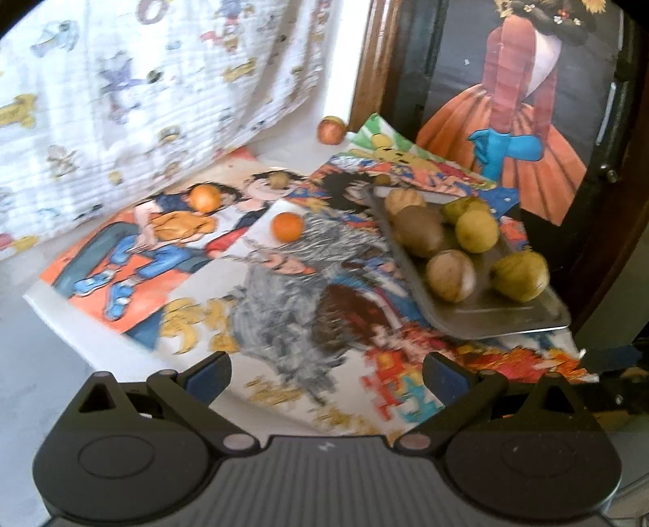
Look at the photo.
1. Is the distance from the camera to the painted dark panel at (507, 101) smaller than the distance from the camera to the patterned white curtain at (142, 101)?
Nope.
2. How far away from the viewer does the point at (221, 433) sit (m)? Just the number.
0.061
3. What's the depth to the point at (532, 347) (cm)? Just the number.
23.4
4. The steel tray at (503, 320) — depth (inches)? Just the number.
10.1
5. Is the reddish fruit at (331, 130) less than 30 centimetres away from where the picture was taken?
Nope.
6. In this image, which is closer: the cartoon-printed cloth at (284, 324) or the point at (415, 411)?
point at (415, 411)
